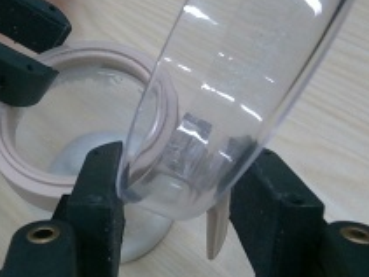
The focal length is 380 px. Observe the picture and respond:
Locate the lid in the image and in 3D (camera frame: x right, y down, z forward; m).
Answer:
(249, 53), at (0.011, -0.015, 0.070)

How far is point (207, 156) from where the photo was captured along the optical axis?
72 mm

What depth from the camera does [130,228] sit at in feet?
0.670

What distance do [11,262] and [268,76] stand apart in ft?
0.176

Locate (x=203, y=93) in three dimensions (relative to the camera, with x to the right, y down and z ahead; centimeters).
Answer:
(0.3, -0.8, 7.3)

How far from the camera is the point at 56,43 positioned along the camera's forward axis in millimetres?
171

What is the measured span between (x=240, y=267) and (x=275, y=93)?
6.38 inches

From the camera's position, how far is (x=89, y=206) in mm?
71

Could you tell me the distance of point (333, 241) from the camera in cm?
6.9

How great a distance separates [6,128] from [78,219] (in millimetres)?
98

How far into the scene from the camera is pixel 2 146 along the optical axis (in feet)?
0.473

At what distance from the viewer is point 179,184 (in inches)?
2.98

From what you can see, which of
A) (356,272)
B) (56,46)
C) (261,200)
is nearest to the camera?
(356,272)

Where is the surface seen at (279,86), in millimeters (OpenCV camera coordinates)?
(16, -9, 69)

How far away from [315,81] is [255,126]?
0.771 feet

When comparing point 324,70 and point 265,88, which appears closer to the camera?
point 265,88

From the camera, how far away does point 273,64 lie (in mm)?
69

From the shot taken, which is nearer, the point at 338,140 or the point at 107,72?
the point at 107,72
